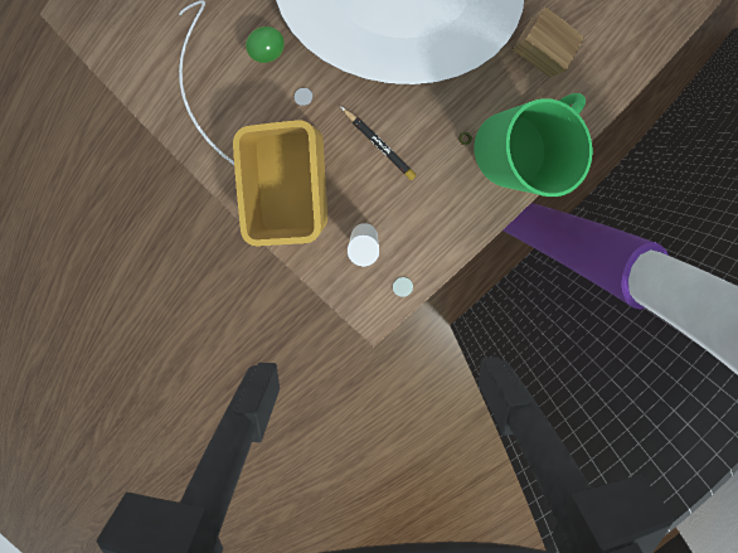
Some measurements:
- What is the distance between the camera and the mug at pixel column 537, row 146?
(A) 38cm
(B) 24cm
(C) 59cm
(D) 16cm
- (A) 38cm
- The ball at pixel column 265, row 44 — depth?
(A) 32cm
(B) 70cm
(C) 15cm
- (A) 32cm
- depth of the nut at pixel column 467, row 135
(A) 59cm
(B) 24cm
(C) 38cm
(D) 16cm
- (C) 38cm
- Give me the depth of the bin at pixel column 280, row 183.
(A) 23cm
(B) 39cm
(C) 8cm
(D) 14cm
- (B) 39cm
